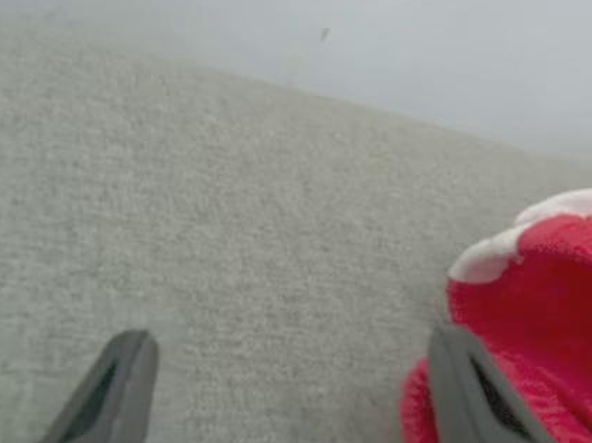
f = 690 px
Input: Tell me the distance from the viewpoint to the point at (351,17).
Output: around 49.7 centimetres
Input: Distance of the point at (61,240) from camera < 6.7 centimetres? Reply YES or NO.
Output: NO
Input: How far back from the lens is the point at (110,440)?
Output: around 7.9 centimetres
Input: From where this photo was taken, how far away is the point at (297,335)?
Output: around 14.5 centimetres
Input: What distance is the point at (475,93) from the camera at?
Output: around 57.2 centimetres
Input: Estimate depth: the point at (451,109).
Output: around 57.7 centimetres
